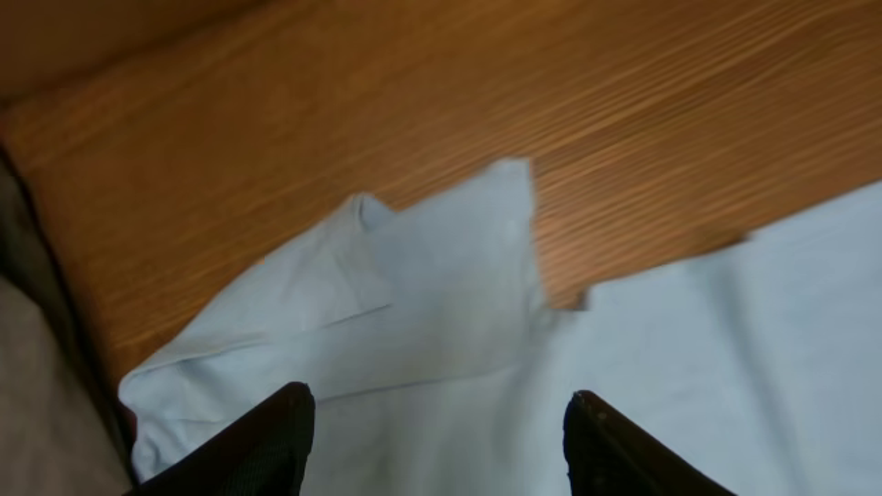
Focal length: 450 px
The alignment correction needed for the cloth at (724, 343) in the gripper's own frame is 15 centimetres right and 7 centimetres down.
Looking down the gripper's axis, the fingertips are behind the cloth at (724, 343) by 11 centimetres.
